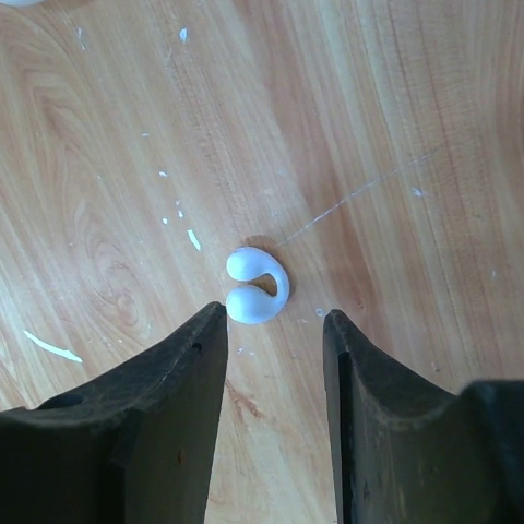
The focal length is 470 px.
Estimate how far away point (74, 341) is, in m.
0.221
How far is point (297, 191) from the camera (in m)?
0.157
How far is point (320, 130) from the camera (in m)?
0.147
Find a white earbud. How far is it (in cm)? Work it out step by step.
Location: (253, 306)
Edges: (258, 249), (258, 322)
Size in the image = 322 - 249 = 73 px
Actual size: about 2.8 cm
Depth = focal length * actual size / size in the image = 470 * 2.8 / 73 = 18.0 cm
